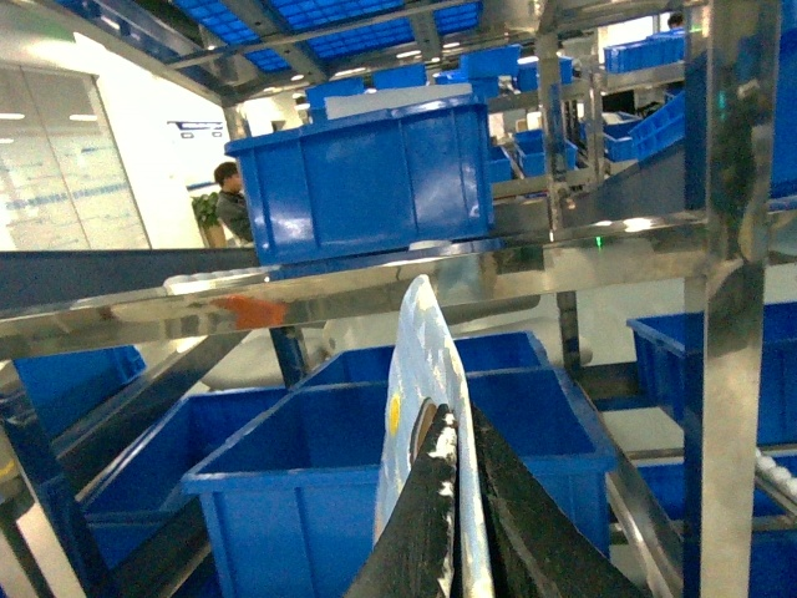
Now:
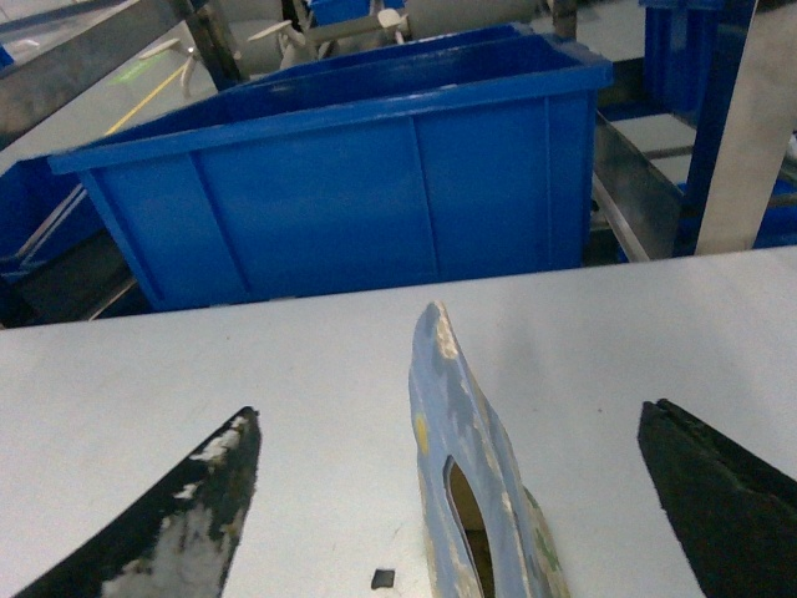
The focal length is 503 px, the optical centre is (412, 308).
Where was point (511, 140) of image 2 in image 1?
hidden
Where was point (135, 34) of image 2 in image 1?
[231, 334]
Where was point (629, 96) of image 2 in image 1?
[628, 391]
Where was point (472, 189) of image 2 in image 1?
hidden
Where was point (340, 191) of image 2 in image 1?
hidden
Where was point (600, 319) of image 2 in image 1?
out of view
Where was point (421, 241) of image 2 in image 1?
hidden
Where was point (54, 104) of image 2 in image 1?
[168, 400]
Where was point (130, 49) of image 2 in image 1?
[226, 346]
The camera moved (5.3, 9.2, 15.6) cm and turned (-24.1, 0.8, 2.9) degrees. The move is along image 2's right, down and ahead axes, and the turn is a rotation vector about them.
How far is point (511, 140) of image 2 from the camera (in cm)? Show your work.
In image 1: hidden, so can't triangulate
Depth ≈ 38.2 cm
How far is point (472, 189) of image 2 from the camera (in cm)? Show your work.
In image 1: hidden, so can't triangulate
Depth ≈ 41.0 cm
